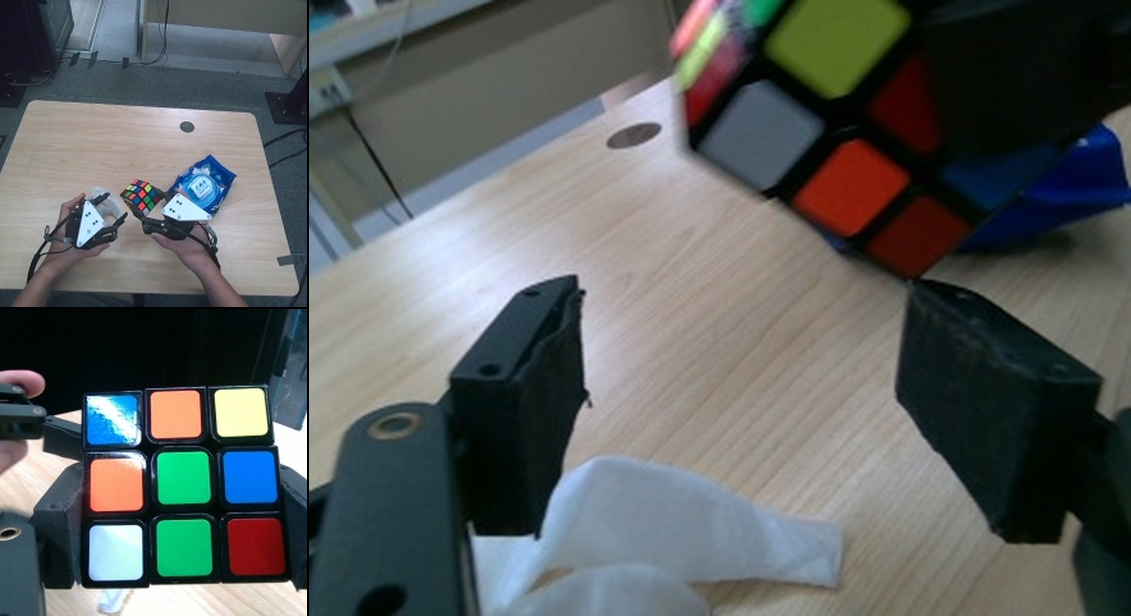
I'm wondering how far the white wipe @ (656, 532) is from pixel (610, 394). Answer in mm.
About 75 mm
camera to pixel (1016, 121) longer than camera to the white wipe @ (656, 532)? (Y/N)
N
distance from camera to pixel (434, 314) in mm?
About 322 mm
Give me the range from the camera to pixel (610, 394). Answer in mm.
About 240 mm
How far is pixel (652, 137) from where the picture was taken in mm?
About 459 mm
Need to know if pixel (362, 491) is further from the camera than pixel (690, 537). (Y/N)
N
Now find how far pixel (652, 137) is from pixel (1016, 121). Answer in mm.
About 399 mm
